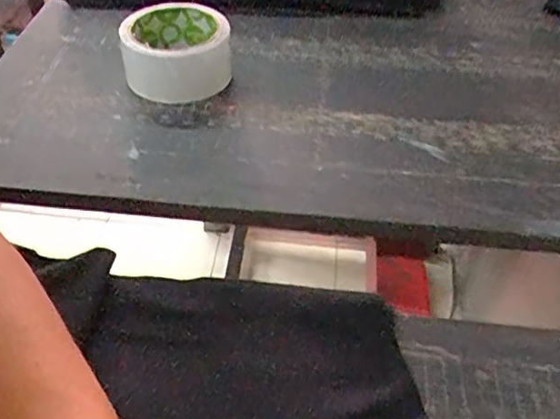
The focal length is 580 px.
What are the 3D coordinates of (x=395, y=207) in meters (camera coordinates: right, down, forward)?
(0.086, -0.001, 0.431)

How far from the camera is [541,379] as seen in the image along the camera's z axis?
1.075ft

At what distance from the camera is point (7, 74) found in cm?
54.3

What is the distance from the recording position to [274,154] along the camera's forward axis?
47.5 centimetres

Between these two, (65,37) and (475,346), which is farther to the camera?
(65,37)

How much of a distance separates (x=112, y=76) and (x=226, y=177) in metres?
0.191

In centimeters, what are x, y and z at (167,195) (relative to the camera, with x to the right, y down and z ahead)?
(-8.2, -1.0, 42.7)

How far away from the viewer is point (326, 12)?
2.262 feet

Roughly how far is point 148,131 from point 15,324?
251 millimetres

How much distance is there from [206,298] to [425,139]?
9.69 inches

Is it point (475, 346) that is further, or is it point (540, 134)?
point (540, 134)

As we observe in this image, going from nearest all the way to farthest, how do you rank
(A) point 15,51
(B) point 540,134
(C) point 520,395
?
(C) point 520,395 → (B) point 540,134 → (A) point 15,51

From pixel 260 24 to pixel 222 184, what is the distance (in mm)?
258

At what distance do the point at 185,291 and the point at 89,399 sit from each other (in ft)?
0.386

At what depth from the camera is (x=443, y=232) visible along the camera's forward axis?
1.383 ft

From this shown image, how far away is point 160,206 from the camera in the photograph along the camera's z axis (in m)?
0.431

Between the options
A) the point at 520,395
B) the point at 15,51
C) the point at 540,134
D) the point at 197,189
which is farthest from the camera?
the point at 15,51

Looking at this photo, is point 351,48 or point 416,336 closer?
point 416,336

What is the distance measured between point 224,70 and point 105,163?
158 mm

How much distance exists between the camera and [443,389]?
323mm

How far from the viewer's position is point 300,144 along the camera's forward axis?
481 millimetres

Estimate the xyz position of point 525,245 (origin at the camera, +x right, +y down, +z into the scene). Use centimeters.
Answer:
(18.0, 2.7, 42.8)

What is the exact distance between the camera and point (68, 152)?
0.466m
